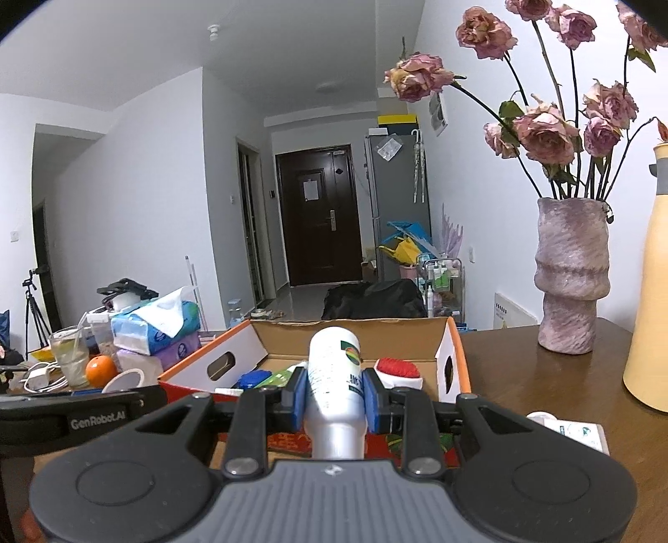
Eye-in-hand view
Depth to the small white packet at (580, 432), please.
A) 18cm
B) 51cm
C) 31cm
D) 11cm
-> A)
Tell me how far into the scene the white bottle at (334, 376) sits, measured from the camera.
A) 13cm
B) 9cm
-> A)
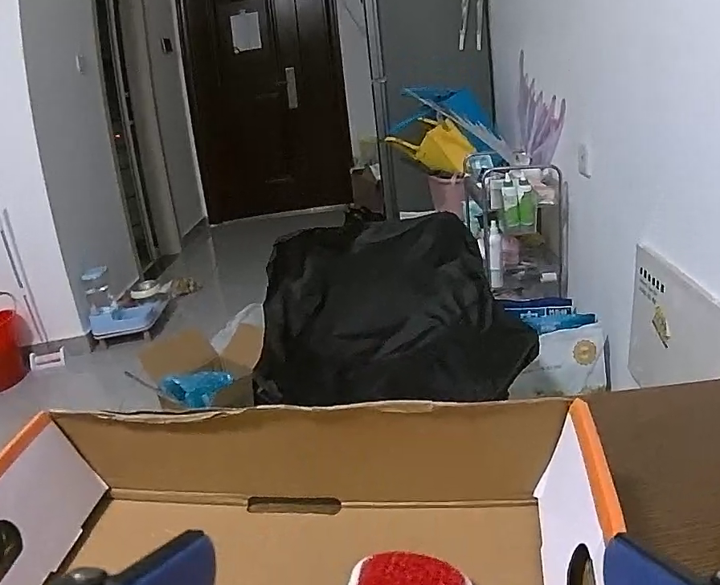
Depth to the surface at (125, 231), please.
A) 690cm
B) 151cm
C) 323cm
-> C)
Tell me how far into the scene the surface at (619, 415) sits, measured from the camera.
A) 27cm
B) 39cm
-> B)
